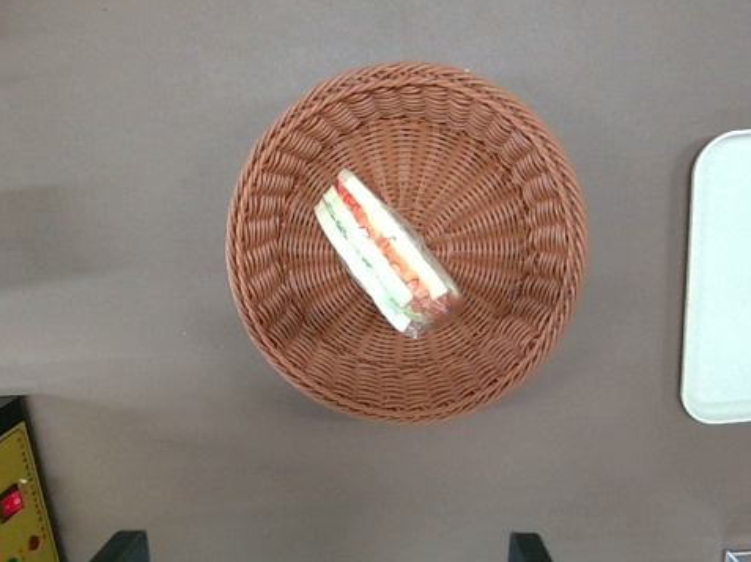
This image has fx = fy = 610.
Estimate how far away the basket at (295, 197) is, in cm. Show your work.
Physical size ≈ 29.1 cm
Edges: (406, 63), (406, 422)
Size in the image = 422 − 63 = 359 px
Depth = focal length × physical size / size in the image = 610 × 29.1 / 359 = 49.4 cm
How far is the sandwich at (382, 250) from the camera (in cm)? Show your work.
Physical size ≈ 5.5 cm
Edges: (352, 275), (410, 229)
Size in the image = √((410 − 352)² + (275 − 229)²) = 74 px
Depth = focal length × physical size / size in the image = 610 × 5.5 / 74 = 45.3 cm
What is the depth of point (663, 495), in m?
0.611
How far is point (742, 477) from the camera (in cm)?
60.3
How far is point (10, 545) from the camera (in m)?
0.554
